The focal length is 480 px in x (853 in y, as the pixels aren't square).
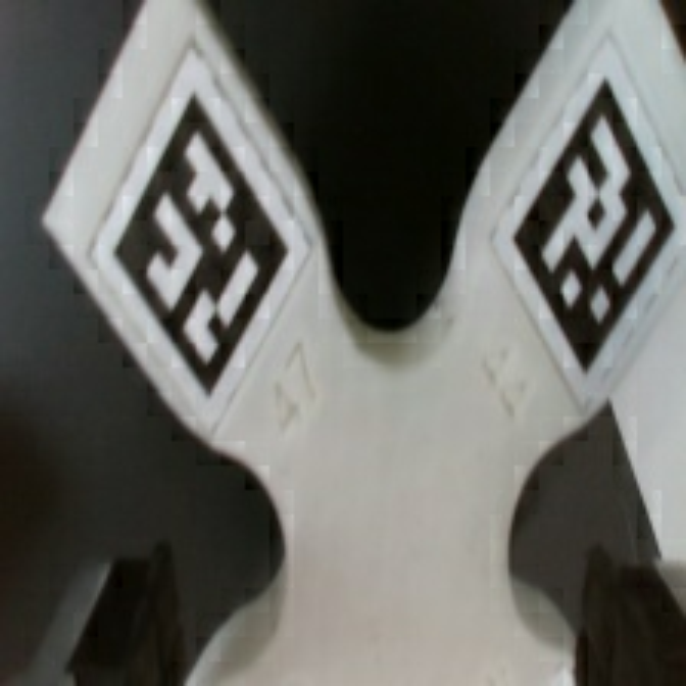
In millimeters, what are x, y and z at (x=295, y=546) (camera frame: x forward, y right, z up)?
(88, -9, -21)

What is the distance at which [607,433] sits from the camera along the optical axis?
131mm

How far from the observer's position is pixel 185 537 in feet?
0.424

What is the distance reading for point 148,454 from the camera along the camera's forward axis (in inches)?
4.92

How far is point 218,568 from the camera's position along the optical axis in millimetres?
131

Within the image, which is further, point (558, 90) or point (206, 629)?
point (206, 629)

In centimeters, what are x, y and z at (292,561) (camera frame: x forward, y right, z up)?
(8.8, -1.0, -2.3)

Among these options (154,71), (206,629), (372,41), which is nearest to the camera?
(154,71)

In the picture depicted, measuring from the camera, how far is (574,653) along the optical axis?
0.096 metres

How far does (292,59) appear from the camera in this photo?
0.113 meters

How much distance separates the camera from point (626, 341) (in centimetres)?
8.6

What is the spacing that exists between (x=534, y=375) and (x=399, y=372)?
24mm

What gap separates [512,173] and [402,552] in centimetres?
4.2

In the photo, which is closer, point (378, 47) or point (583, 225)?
point (583, 225)

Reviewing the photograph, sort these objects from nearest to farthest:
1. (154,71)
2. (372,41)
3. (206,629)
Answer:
(154,71) < (372,41) < (206,629)

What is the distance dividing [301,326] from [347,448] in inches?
0.59

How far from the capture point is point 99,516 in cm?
12.7

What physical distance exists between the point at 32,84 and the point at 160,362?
2.42 inches

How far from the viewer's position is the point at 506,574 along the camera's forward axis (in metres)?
0.091

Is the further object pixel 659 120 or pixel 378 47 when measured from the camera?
pixel 378 47

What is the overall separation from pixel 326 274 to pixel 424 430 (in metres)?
0.024

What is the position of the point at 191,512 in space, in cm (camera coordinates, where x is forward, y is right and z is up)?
(12.8, -4.1, -2.6)
